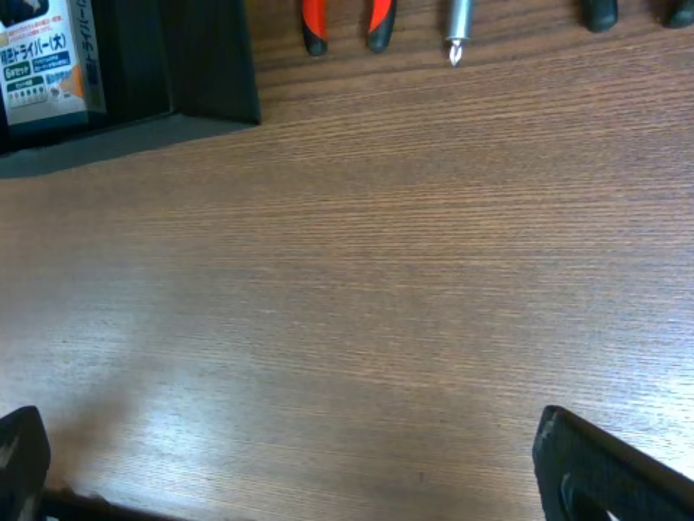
Q1. Is the spot at pixel (178, 77) farther from the camera than the spot at pixel (639, 390)?
A1. No.

Q2. Between the spot at pixel (412, 374) and the spot at pixel (181, 77), what's closest to the camera?
A2. The spot at pixel (181, 77).

Q3. Need depth of the spot at pixel (343, 366) from the camera. (Unit: meters) Roughly is fine.
A3. 0.30 m.

Q4. How much distance lies between the spot at pixel (178, 77) and the spot at pixel (639, 390), point to point in meters? Roughly is fine.
A4. 0.28 m.

Q5. Estimate the camera's range to the spot at pixel (688, 217). (Unit: meters) Roughly is fine.
A5. 0.24 m.

